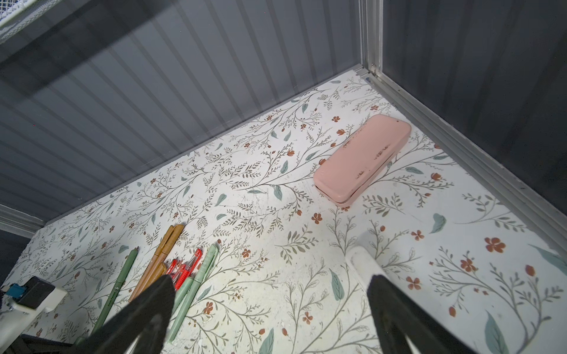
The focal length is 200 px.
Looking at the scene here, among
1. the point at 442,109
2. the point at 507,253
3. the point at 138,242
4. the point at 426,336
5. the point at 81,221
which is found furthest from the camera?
the point at 81,221

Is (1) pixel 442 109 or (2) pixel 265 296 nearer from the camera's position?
(2) pixel 265 296

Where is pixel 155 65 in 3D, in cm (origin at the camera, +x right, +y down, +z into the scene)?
(-26.8, -22.7, 44.4)

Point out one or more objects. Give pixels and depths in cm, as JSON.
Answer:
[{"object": "pink case", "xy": [363, 159], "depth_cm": 30.4}]

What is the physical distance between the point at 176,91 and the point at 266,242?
1.344ft

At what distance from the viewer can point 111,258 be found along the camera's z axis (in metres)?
0.448

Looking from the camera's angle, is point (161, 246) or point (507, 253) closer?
point (507, 253)

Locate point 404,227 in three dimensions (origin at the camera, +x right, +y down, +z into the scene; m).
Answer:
(0.171, 0.065, 0.260)

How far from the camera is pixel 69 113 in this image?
18.99 inches

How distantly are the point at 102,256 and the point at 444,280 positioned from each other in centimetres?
64.2

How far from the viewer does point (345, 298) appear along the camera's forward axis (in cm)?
24.3

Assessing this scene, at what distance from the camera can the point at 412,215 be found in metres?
0.264

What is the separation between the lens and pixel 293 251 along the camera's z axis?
299 mm

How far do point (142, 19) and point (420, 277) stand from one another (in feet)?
1.970

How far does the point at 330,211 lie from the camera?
12.27 inches

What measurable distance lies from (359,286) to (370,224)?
0.077 m

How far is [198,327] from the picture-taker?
291mm

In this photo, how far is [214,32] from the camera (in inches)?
16.66
